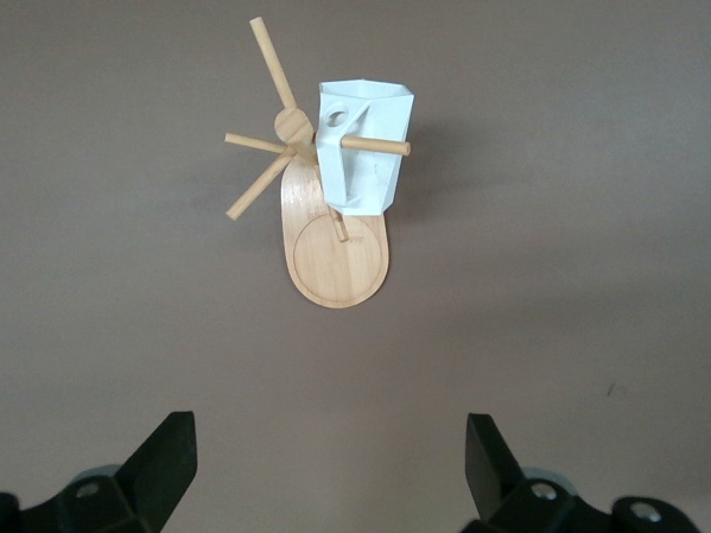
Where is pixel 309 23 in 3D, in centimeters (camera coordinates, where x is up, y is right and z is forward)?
(32.0, -6.1, 60.2)

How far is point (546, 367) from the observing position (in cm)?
64.0

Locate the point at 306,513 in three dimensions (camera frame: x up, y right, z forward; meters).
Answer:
(-0.365, -0.072, 0.675)

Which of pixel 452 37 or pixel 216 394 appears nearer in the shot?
pixel 452 37

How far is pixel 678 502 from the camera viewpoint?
2.150 feet

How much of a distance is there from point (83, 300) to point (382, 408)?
451 mm

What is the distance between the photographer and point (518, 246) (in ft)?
2.047

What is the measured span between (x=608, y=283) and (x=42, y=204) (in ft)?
2.594

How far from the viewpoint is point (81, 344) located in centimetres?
65.8

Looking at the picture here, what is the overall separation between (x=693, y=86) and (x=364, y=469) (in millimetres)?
687

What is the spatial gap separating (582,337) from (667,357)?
0.408 ft

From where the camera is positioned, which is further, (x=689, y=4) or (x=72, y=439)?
(x=72, y=439)

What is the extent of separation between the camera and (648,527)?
90mm

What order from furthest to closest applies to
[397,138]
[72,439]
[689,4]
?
[72,439] → [689,4] → [397,138]

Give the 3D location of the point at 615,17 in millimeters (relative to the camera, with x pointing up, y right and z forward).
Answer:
(323, 337, 588)

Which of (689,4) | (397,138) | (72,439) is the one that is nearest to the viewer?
(397,138)

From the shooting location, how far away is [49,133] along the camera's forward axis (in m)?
0.627

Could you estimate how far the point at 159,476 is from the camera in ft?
0.408

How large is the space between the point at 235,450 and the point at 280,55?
556 mm

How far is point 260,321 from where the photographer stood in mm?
646

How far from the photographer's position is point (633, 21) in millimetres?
588

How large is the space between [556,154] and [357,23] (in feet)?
1.033
